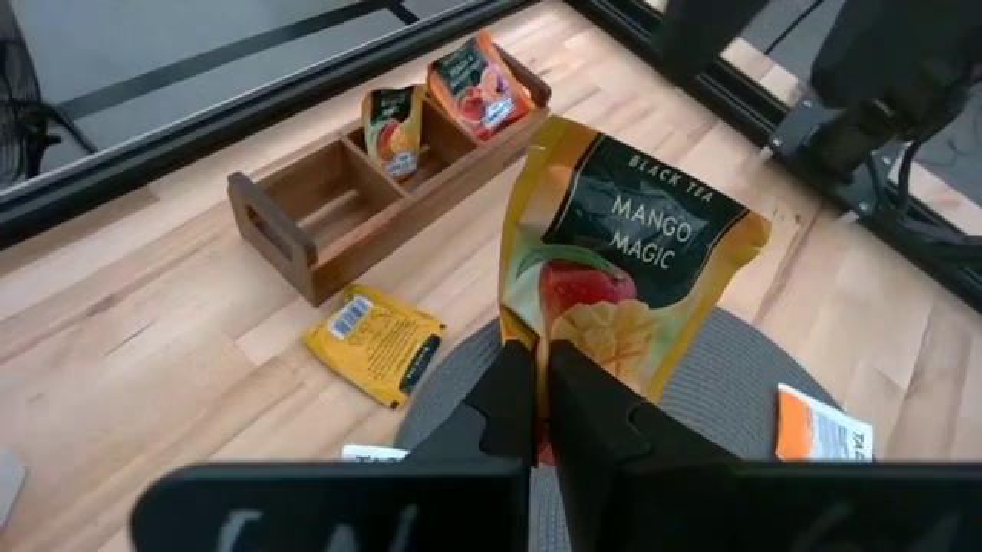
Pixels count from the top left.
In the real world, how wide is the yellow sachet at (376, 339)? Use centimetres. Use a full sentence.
In reality, the yellow sachet at (376, 339) is 6.4 centimetres wide.

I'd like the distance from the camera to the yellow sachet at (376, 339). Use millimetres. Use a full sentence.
The depth of the yellow sachet at (376, 339) is 317 millimetres.

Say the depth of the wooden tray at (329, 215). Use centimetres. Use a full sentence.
Seen from the camera, the wooden tray at (329, 215) lies at a depth of 35.3 centimetres.

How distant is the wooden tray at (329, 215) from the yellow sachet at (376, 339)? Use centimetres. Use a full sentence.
The yellow sachet at (376, 339) and the wooden tray at (329, 215) are 10.1 centimetres apart.

